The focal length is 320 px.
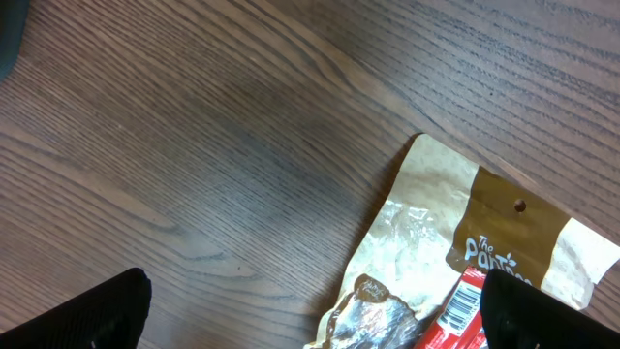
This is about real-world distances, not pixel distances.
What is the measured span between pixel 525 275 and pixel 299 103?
17.3 centimetres

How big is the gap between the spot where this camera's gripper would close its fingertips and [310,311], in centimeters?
16.1

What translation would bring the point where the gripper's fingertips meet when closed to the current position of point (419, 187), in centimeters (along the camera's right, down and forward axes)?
(6.6, -2.7, 9.4)

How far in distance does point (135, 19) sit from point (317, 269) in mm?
200

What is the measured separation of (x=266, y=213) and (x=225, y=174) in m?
0.039

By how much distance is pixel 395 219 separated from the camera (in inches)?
7.54

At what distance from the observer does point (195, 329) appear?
26.0 centimetres

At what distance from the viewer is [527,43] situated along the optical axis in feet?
0.554

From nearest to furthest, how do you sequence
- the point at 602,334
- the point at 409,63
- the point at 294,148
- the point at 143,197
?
the point at 602,334 < the point at 409,63 < the point at 294,148 < the point at 143,197

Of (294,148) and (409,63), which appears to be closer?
(409,63)

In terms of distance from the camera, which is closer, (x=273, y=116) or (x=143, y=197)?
(x=273, y=116)

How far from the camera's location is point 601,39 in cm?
16.5

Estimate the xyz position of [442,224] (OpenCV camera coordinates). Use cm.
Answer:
(7.7, 2.9, 18.6)

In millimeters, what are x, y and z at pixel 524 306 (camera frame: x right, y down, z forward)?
(50, 31, 73)

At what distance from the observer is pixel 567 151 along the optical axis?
184 millimetres

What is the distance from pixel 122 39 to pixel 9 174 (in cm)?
14.2

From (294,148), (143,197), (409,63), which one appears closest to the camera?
(409,63)

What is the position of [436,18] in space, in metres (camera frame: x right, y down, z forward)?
(0.068, -0.086, 0.170)

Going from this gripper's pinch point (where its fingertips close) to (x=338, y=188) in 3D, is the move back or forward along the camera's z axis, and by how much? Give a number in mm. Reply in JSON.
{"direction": "forward", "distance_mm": 112}

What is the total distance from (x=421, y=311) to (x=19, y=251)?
314 mm

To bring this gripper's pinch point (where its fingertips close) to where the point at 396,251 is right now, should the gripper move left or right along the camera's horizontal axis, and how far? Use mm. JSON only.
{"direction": "right", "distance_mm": 54}

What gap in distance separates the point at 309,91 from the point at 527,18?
0.403ft

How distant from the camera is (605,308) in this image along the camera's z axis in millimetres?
213

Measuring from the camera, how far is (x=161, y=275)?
24.6 centimetres

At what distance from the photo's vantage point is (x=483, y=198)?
19.0cm

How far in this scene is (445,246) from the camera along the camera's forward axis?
0.184m

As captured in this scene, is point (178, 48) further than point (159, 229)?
No
